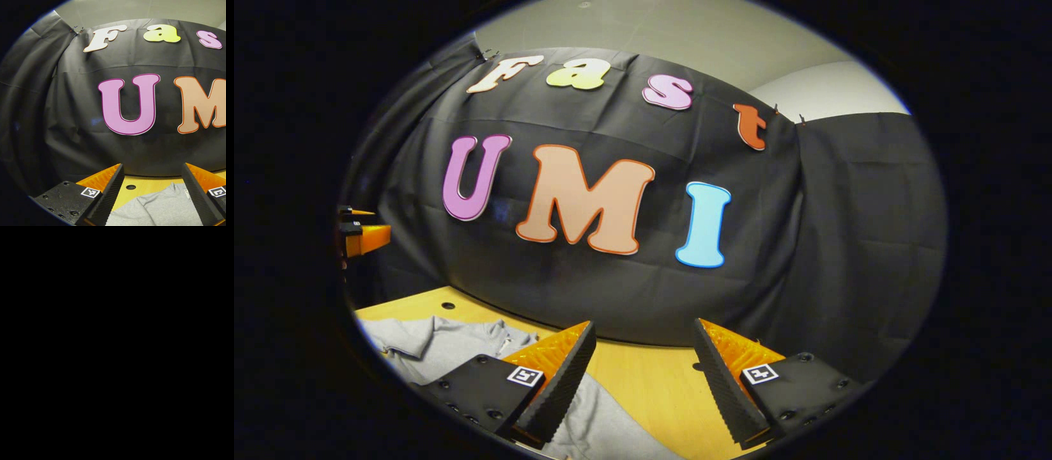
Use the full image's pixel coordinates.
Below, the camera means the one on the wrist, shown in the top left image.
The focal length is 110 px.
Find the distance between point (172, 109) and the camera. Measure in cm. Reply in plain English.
From where the picture was taken, point (172, 109) is about 46.9 cm away.

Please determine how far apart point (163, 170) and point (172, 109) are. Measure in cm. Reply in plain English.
A string stretched from point (163, 170) to point (172, 109) would measure 38.5 cm.

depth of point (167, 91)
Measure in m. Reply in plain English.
The range from the camera to point (167, 91) is 0.484 m.

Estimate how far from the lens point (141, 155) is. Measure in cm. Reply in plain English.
In this image, the depth of point (141, 155) is roughly 53.3 cm.

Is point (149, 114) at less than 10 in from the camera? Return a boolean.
False

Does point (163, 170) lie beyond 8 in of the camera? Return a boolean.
True

